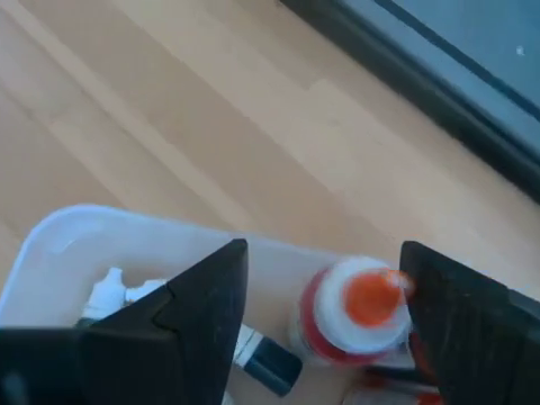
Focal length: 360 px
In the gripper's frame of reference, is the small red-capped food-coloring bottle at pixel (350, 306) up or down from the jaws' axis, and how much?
Down: 0.7 cm.

